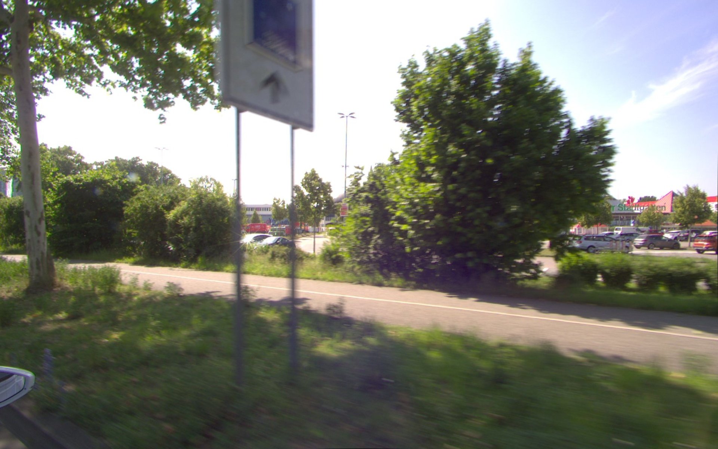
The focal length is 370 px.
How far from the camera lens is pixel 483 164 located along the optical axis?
9.05 meters

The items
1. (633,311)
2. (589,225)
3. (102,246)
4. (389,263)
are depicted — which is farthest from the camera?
(589,225)

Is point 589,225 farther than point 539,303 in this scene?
Yes

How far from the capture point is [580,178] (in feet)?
27.1

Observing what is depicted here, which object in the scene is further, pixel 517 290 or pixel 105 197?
pixel 105 197

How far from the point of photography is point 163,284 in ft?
33.3

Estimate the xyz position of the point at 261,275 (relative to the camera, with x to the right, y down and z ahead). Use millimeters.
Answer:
(-3341, 1436, 12528)

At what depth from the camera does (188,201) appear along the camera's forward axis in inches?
634

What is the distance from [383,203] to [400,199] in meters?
1.71

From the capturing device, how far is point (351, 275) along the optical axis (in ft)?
35.5

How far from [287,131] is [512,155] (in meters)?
7.64

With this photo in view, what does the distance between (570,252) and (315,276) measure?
26.8 feet

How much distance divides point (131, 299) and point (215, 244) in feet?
30.6

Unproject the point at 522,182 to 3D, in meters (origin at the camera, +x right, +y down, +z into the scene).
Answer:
(3.86, -1.12, 8.69)

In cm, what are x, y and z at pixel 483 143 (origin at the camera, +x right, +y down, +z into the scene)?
(287, -196, 850)

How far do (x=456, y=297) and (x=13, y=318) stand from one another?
26.2 ft

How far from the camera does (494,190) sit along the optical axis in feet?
28.9

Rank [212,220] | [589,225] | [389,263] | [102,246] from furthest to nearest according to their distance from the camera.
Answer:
[589,225], [102,246], [212,220], [389,263]

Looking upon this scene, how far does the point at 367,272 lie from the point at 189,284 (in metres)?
5.17

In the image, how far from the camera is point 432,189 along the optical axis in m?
9.04

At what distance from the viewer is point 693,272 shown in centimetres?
1112

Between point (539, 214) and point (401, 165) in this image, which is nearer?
point (539, 214)

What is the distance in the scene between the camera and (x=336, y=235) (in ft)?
41.2
